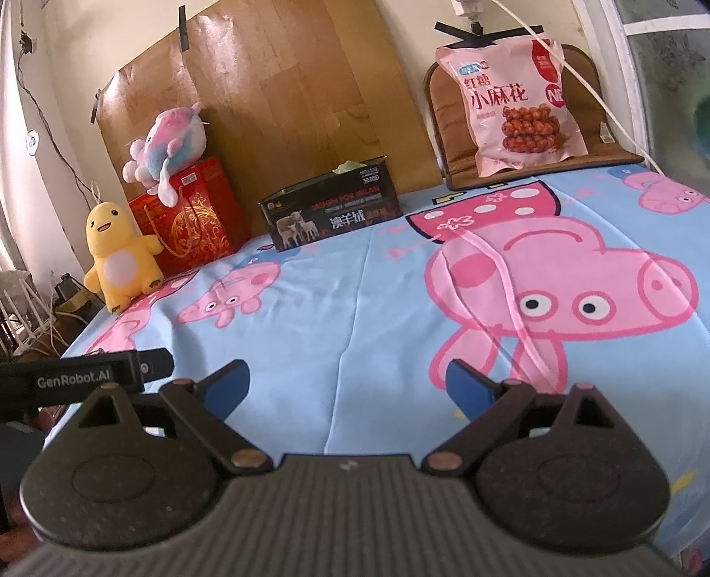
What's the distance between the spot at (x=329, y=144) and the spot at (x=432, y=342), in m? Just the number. 0.513
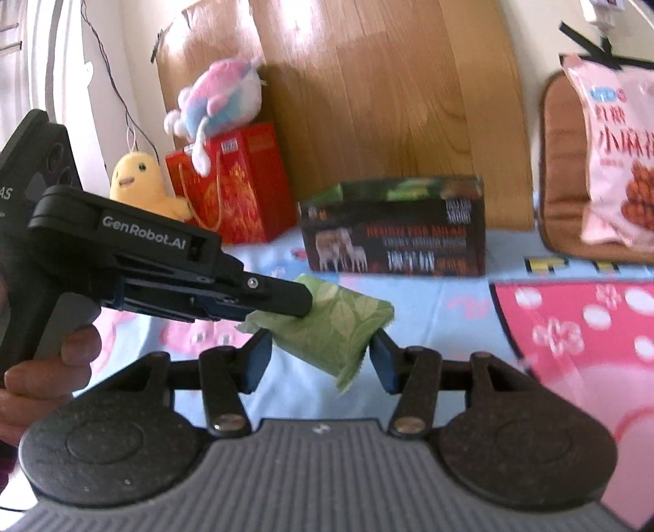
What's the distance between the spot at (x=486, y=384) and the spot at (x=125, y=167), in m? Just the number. 0.585
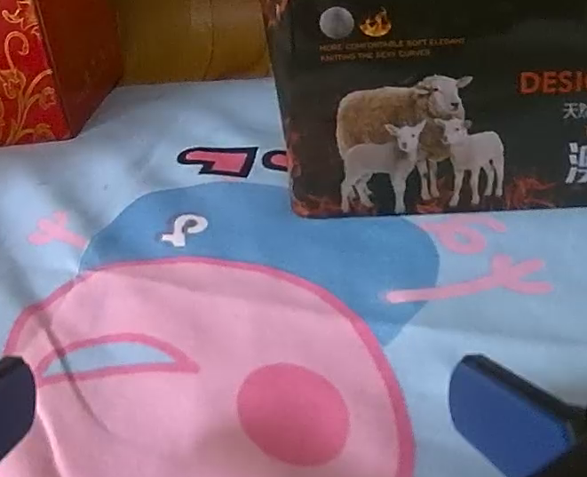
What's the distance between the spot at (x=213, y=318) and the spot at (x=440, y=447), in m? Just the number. 0.084
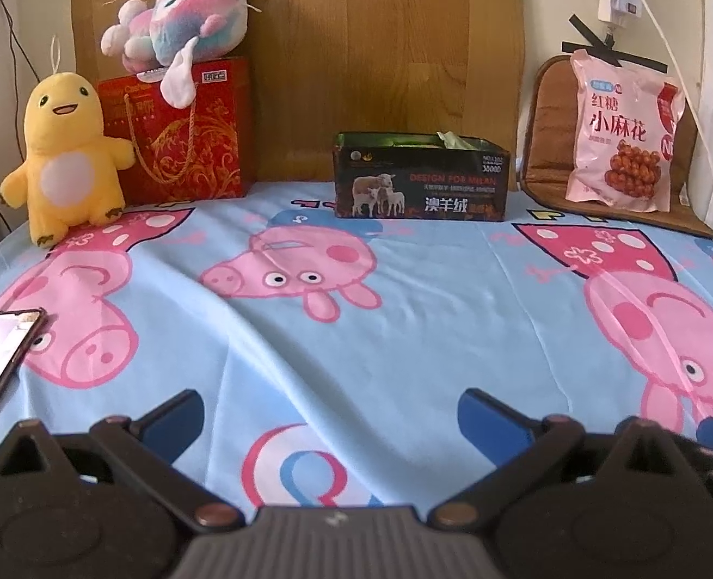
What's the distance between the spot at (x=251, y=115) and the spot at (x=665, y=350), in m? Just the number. 0.601
